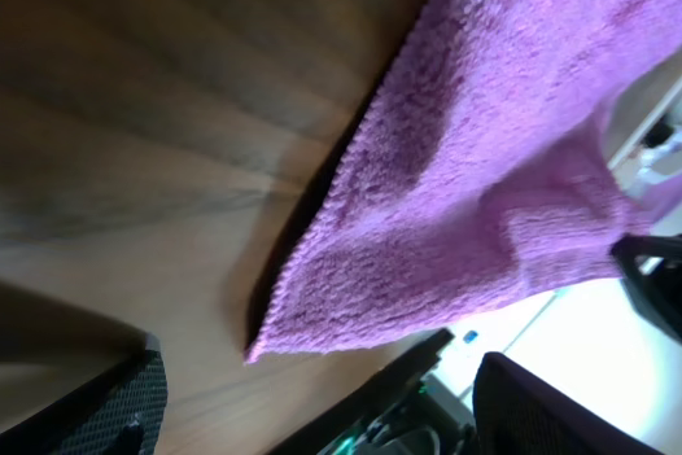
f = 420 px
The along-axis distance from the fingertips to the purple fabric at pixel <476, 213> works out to 10.9 cm.
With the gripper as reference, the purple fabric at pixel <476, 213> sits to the right.
